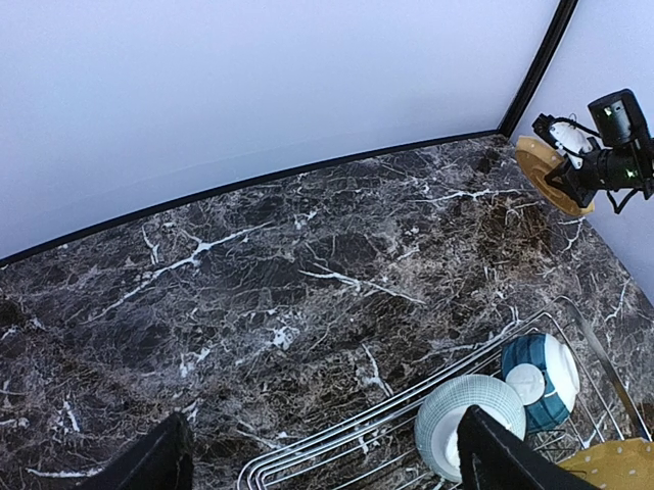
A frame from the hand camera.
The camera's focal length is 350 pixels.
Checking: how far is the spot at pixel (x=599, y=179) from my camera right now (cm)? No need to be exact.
37 cm
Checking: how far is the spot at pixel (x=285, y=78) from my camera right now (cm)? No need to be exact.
45 cm
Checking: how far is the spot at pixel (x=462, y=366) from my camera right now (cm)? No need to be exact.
39 cm
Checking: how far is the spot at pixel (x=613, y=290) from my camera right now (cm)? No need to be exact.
51 cm
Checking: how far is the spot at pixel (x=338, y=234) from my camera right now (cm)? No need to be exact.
49 cm
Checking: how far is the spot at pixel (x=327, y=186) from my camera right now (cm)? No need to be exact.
55 cm
